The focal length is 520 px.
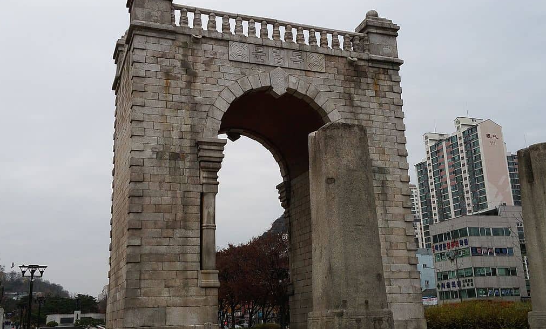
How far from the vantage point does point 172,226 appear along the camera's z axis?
14844mm

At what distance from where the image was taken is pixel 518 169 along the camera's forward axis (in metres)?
9.96

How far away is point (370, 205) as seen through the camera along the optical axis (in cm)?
761

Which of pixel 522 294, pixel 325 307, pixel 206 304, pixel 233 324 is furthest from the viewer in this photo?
pixel 522 294

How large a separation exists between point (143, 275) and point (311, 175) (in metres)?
7.74

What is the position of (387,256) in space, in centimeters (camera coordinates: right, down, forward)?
(365, 293, 1680)

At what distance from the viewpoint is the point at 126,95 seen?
1702 centimetres

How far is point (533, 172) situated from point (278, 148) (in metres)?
13.0

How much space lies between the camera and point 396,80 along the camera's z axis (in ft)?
62.5

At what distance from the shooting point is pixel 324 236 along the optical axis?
7482 mm

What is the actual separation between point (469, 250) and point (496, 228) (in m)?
4.62

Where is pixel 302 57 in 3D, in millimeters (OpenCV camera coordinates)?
(1008, -3644, 17775)

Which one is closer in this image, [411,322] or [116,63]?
[411,322]

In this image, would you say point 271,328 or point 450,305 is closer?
point 450,305

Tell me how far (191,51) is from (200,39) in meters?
0.52

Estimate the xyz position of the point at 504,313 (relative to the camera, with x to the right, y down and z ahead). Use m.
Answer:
(7.40, 4.75, 16.91)

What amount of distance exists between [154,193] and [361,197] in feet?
28.6

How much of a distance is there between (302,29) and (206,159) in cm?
615

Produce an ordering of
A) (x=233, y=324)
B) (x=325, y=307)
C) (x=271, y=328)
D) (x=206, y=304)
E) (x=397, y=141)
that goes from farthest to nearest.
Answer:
(x=233, y=324) > (x=271, y=328) > (x=397, y=141) > (x=206, y=304) > (x=325, y=307)

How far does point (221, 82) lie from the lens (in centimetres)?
1657

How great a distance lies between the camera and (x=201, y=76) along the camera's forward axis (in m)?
16.4

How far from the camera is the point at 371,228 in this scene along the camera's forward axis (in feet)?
24.4

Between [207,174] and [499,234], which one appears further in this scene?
[499,234]
